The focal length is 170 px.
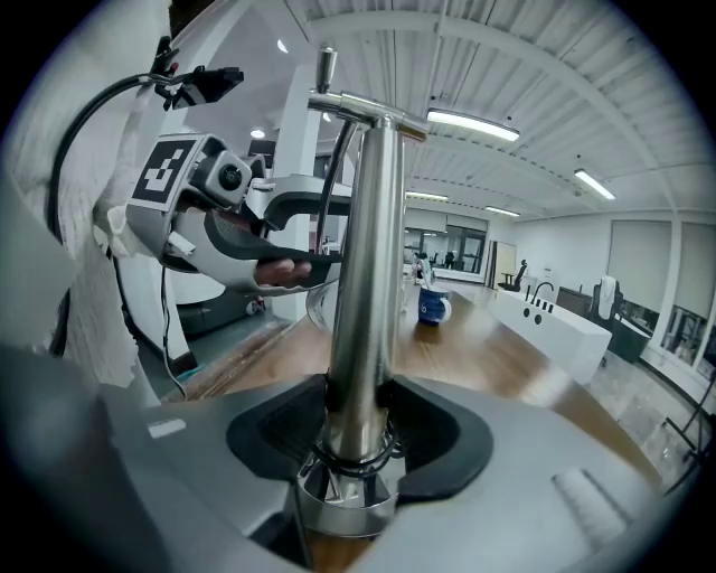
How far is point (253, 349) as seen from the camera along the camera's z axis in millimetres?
254

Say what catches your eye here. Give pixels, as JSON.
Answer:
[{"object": "post", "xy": [365, 269]}]

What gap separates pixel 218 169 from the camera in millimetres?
82
